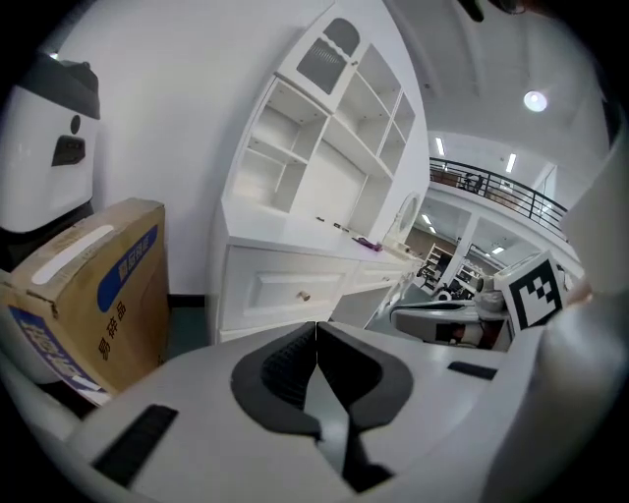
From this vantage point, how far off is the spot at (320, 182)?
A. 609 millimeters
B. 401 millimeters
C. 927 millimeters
C.
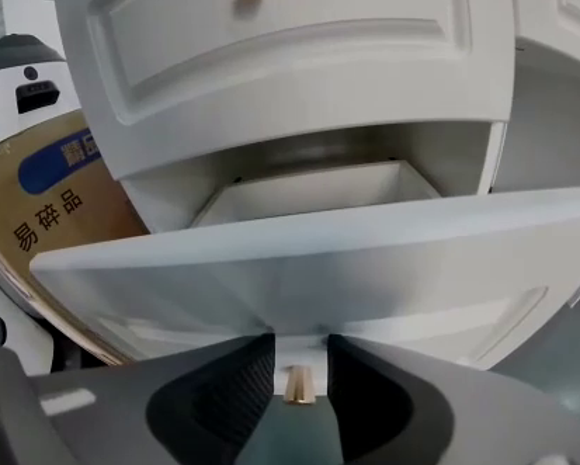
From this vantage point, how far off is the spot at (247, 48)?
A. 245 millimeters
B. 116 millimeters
B.
